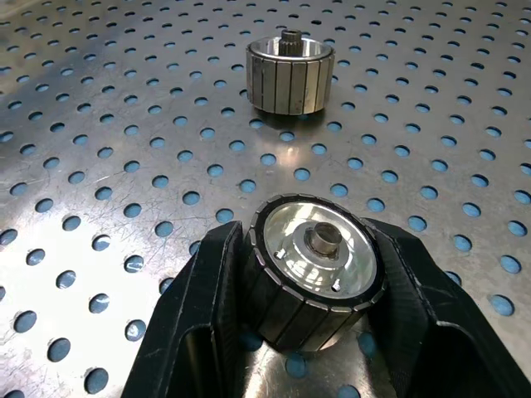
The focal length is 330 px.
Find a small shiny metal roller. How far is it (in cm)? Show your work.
Position in the image: (290, 66)
Endpoints: (246, 72), (332, 72)
Span in pixels = 332 - 246 = 86 px
Actual span ≈ 3.4 cm
Depth = focal length · actual span / span in pixels = 330 · 3.4 / 86 = 13.0 cm
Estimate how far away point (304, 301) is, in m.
0.07
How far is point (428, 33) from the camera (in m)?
0.19
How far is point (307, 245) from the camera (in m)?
0.08
